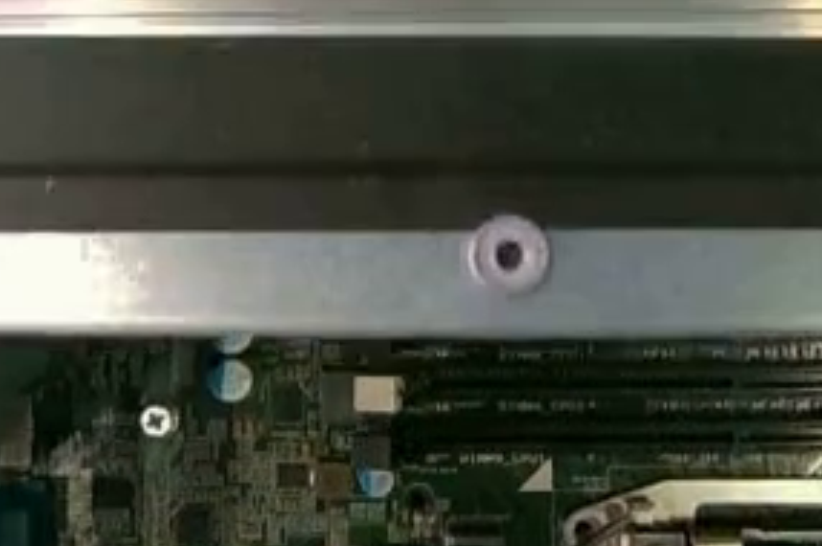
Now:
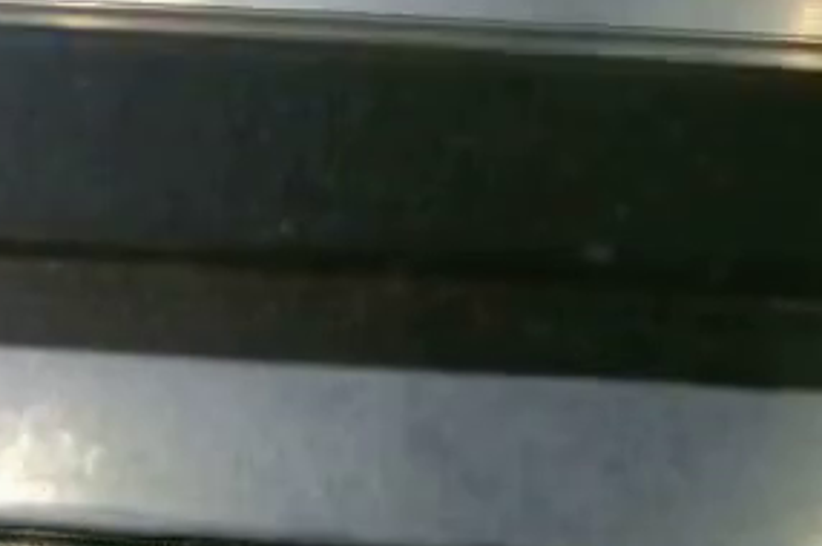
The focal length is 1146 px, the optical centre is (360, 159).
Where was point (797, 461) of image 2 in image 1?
out of view
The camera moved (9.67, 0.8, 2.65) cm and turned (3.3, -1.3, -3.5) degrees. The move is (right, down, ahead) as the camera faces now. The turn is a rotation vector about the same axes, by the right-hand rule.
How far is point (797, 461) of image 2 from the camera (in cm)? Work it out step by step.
Match in image 1: out of view, so can't triangulate
Depth ≈ 12.1 cm
